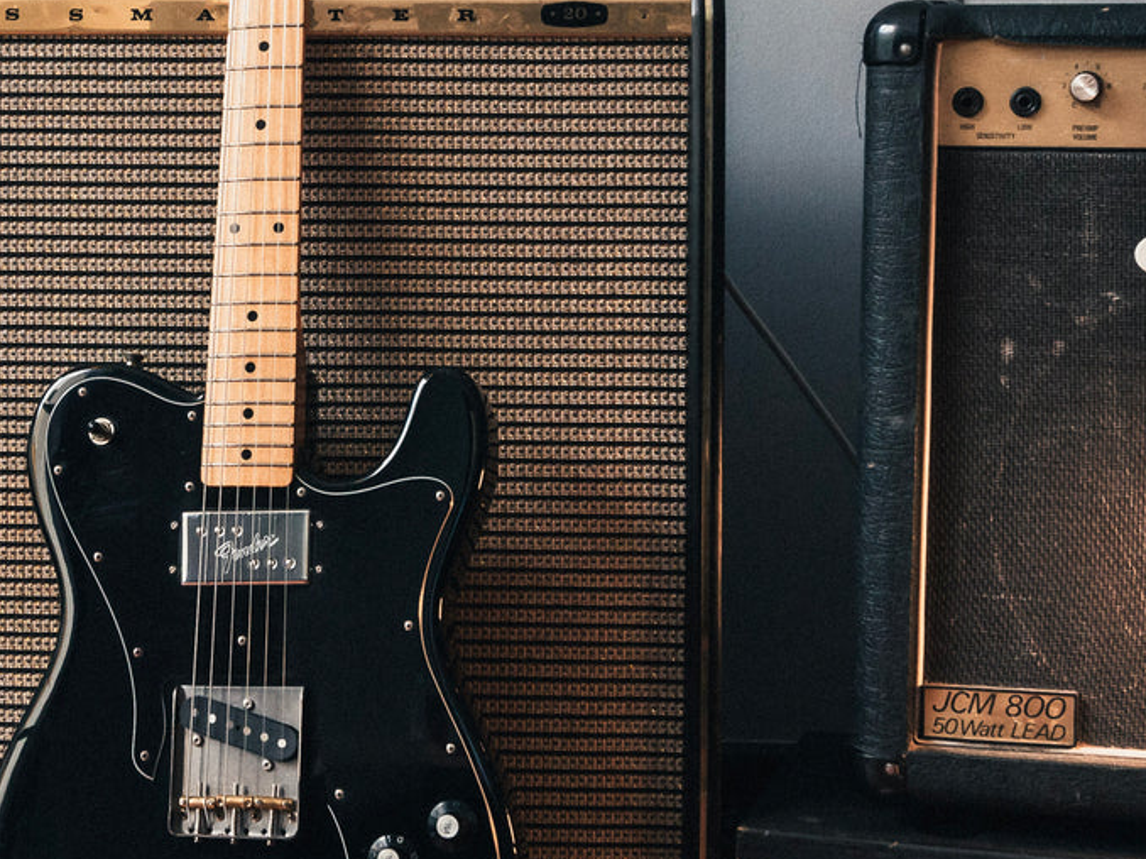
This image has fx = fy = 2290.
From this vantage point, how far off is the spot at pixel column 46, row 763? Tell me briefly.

Close to 136 centimeters.

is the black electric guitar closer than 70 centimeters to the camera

no

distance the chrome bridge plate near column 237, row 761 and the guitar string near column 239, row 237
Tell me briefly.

I'd say 32 centimeters.

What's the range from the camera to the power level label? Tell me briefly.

Somewhere near 139 centimeters.

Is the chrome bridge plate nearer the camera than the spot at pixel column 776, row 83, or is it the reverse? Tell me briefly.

Closer: the chrome bridge plate

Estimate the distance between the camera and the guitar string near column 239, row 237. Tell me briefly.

142 centimeters or so.

